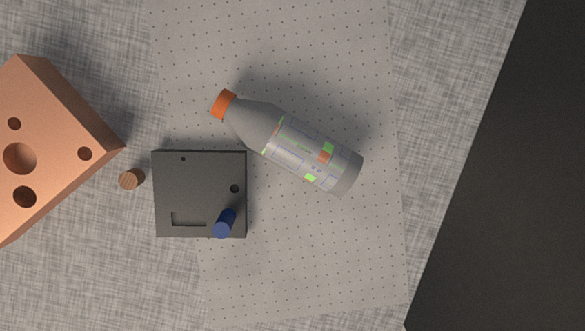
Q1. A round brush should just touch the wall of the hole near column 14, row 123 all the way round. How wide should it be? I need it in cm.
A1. ~1.3 centimetres.

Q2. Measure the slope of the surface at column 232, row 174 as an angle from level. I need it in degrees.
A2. ~0°.

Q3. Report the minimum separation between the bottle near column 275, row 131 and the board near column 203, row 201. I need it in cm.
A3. ~1.0 centimetres.

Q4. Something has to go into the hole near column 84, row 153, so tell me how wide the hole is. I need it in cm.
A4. ~1.5 centimetres.

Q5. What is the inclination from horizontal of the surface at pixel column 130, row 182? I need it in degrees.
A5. ~0°.

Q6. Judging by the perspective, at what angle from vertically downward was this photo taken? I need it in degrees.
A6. ~12°.

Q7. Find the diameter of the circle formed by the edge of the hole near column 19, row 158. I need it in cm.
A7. ~3.3 centimetres.

